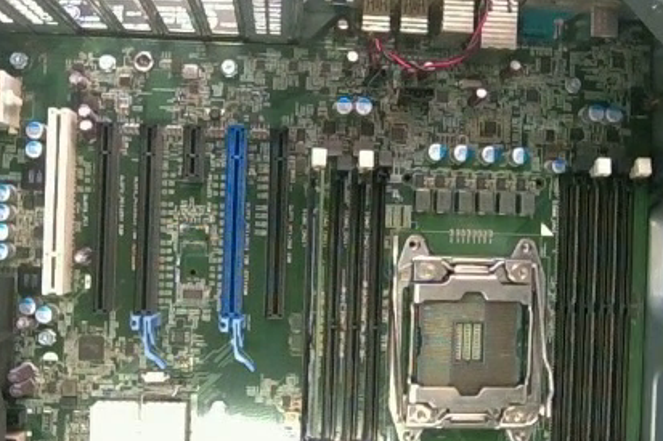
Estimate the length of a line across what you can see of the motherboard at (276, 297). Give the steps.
True span ≈ 30.6 cm
Edge pixels: (22, 303), (643, 289)
Span in pixels = √((643 − 22)² + (303 − 289)²) = 621 px
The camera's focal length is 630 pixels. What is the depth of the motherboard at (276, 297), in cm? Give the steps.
Distance from the camera = focal length × true span / span in pixels = 630 × 30.6 / 621 = 31.0 cm
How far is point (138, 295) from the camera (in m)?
0.303
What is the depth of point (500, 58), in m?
0.301
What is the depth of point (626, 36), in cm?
32.1
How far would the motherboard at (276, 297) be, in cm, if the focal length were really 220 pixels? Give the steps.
Distance from the camera = focal length × true span / span in pixels = 220 × 30.6 / 621 = 10.8 cm
